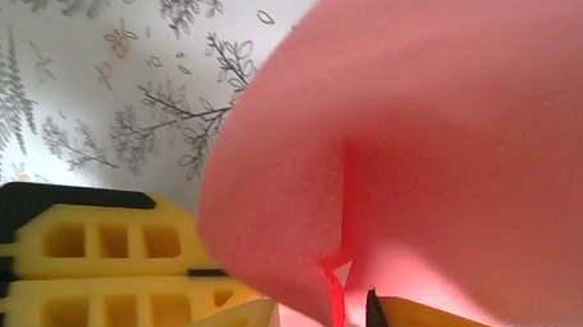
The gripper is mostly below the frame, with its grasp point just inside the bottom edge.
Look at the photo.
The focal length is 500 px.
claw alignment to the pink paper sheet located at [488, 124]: 3.1 centimetres right / 3.3 centimetres up.
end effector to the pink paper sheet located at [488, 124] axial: 1.6 centimetres.
